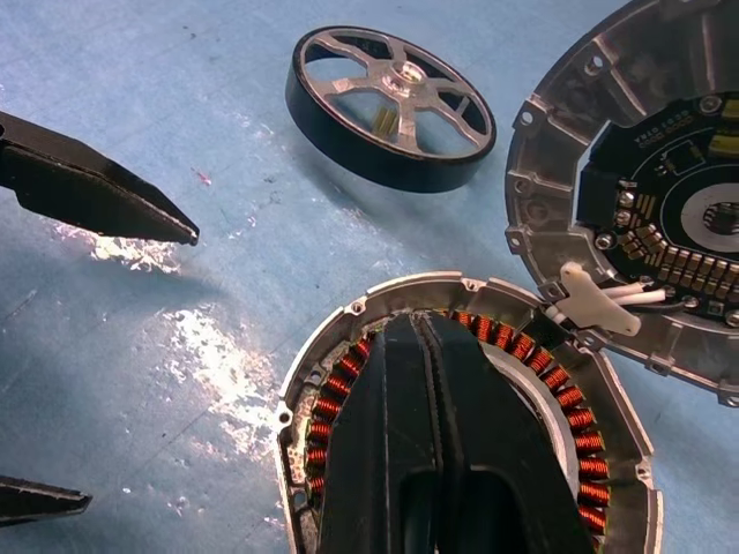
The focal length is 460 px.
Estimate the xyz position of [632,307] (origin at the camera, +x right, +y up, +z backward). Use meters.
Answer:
(0.068, -0.008, -0.116)

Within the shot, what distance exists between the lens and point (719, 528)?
0.144 m

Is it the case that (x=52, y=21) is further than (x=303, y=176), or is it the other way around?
(x=52, y=21)

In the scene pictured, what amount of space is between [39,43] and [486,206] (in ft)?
0.718

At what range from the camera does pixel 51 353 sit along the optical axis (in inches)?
5.79

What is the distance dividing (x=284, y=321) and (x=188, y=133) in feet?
0.316

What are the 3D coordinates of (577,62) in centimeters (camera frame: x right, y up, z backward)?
(4.5, 4.5, -9.5)

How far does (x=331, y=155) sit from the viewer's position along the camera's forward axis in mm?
164

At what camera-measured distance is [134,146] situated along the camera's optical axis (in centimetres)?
18.9

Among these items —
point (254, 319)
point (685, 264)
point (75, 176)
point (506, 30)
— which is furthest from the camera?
point (506, 30)

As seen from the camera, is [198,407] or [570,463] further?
[198,407]

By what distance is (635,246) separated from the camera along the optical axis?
11.0 centimetres

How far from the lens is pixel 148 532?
0.420 ft

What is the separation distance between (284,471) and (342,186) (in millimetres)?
119

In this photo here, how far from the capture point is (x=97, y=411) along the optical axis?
0.462 feet

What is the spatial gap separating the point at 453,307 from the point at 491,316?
0.013 m

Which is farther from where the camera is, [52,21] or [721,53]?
[52,21]

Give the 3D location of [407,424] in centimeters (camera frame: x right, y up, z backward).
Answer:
(0.6, -2.1, -6.4)

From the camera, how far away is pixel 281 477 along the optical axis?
105 mm

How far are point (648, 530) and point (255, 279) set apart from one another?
0.138 metres

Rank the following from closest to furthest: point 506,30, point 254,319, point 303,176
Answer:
1. point 254,319
2. point 303,176
3. point 506,30

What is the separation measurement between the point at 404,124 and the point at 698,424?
0.149 metres

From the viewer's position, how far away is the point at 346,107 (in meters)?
0.207
